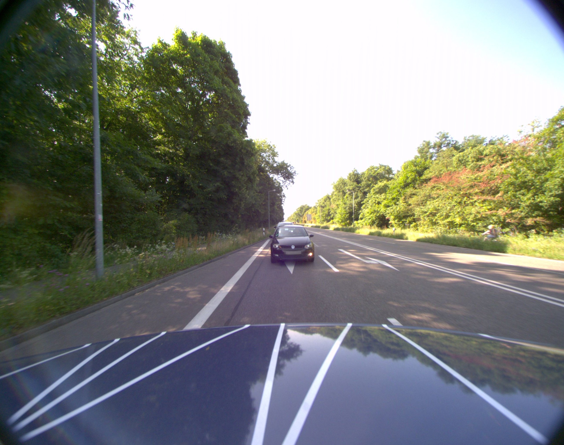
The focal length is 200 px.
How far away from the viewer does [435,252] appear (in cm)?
1104

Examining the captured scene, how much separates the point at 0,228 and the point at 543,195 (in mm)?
26899

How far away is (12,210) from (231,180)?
1247 cm

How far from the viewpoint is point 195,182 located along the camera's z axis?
619 inches

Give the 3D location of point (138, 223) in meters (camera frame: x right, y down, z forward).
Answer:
(-7.29, -0.08, 9.95)

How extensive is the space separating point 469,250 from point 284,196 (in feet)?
197

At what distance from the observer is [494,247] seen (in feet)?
35.9

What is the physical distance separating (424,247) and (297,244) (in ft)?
35.7

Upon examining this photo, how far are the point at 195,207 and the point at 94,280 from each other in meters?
11.7

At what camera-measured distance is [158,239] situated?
10.5 meters

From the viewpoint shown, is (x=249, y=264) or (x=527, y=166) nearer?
(x=249, y=264)

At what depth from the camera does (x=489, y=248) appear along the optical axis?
36.5 ft

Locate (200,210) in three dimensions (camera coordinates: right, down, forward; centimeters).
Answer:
(-679, -114, 1620)

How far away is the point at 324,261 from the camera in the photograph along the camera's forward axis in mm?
8330

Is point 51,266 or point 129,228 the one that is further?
point 129,228

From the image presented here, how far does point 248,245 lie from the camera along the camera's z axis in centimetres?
1349

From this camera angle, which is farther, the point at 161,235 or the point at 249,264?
the point at 161,235

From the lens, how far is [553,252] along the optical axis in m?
8.56

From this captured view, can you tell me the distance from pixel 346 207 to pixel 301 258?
144 ft

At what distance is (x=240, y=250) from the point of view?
11607 mm

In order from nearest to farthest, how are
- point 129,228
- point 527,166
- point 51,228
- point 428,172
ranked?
point 51,228 → point 129,228 → point 527,166 → point 428,172

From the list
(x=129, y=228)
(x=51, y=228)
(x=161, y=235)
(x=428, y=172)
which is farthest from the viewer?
(x=428, y=172)

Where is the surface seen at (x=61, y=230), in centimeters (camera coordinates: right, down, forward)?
(-769, 21, 687)
